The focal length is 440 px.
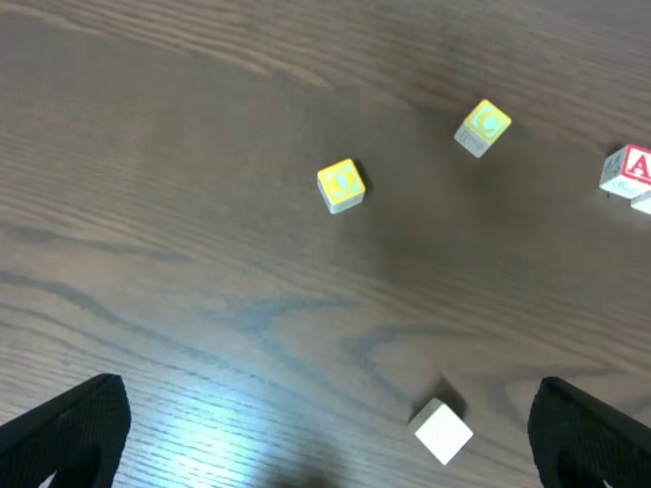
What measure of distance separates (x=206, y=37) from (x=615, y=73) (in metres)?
0.38

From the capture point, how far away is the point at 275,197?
37.5cm

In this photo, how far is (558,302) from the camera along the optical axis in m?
0.36

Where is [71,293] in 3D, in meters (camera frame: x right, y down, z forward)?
(-0.207, 0.040, 0.357)

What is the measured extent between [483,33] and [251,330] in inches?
13.46

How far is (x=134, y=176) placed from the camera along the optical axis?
1.240ft

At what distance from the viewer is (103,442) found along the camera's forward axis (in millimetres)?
87

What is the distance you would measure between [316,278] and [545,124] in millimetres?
247

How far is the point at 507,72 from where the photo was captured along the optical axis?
0.40 meters

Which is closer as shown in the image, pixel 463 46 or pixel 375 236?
pixel 375 236

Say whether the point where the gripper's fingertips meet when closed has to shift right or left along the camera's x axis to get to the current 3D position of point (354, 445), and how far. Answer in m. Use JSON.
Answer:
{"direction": "right", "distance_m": 0.023}

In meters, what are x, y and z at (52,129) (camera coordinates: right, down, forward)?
(-0.242, -0.101, 0.386)

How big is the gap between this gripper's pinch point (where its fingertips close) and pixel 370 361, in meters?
0.26

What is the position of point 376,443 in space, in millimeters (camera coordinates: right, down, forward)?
(39, 153, 336)

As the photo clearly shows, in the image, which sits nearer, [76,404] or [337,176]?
[76,404]

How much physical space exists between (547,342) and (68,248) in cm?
40.0

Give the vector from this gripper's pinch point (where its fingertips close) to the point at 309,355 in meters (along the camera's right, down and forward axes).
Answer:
(-0.011, 0.055, 0.254)

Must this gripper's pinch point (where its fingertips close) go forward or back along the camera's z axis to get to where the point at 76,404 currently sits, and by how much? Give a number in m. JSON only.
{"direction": "back", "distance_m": 0.018}

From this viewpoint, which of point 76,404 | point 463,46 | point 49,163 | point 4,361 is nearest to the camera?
point 76,404

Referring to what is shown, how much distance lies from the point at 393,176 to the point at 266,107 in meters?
0.13

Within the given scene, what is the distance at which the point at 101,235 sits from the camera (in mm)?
367

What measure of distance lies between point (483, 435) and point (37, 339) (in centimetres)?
36.0

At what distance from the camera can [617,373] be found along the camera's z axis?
348 millimetres

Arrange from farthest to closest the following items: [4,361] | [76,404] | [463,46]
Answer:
[463,46]
[4,361]
[76,404]

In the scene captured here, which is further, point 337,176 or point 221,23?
point 221,23

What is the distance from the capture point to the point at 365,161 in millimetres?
383

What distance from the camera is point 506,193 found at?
37.8cm
